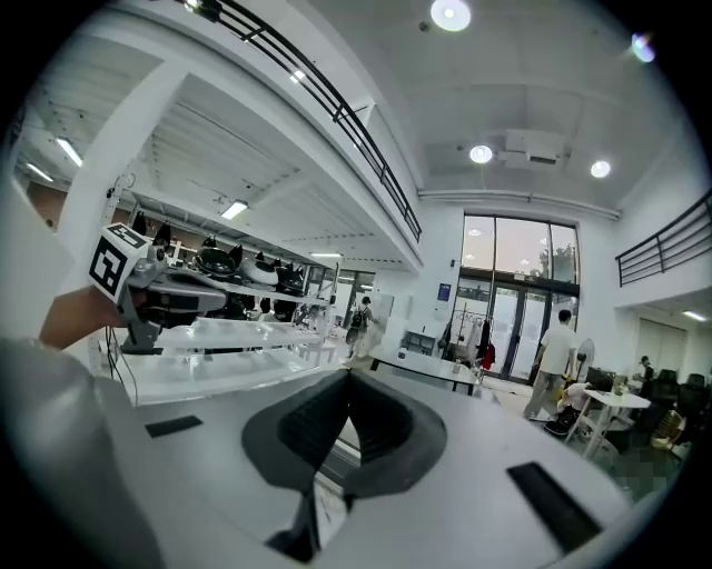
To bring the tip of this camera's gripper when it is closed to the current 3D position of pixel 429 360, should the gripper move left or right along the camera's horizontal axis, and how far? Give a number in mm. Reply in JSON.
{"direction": "right", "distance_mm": 899}

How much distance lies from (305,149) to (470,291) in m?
4.536

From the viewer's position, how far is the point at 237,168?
1629 mm

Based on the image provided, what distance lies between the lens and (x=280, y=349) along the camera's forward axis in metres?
1.989

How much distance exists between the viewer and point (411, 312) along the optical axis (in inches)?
170.00

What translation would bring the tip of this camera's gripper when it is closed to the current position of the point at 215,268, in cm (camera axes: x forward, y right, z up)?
(83.7, -93.0, 18.4)

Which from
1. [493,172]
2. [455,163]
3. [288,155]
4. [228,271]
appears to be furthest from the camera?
[455,163]

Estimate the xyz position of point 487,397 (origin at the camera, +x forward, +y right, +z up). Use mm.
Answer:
(2272, 2482, -2033)

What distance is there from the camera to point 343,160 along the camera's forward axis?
151.2cm

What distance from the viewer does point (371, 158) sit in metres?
2.241

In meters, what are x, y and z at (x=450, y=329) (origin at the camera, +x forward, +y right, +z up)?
(3.674, 2.332, -1.016)

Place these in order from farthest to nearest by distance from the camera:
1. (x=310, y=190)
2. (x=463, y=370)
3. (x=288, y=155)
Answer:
(x=310, y=190) > (x=463, y=370) > (x=288, y=155)

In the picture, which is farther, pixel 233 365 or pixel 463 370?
pixel 463 370

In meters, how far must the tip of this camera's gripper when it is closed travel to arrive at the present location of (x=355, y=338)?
3.818

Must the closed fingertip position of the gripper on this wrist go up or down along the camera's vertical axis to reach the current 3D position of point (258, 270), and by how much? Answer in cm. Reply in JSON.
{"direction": "up", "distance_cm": 18.9}

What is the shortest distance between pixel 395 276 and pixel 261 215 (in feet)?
12.219

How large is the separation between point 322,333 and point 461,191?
4812 mm

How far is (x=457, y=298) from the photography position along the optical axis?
3960 millimetres

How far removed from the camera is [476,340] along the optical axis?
3304mm

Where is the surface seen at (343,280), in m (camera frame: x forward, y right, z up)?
(5.885, -0.370, 0.248)

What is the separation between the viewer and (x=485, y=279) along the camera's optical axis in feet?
12.056

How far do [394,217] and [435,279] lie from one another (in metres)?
2.481

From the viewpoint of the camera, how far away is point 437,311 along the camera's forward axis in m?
3.979

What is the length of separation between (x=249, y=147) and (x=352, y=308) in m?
4.871

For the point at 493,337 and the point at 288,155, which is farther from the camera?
the point at 493,337

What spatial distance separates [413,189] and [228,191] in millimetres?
4302

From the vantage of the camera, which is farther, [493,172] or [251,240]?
[493,172]
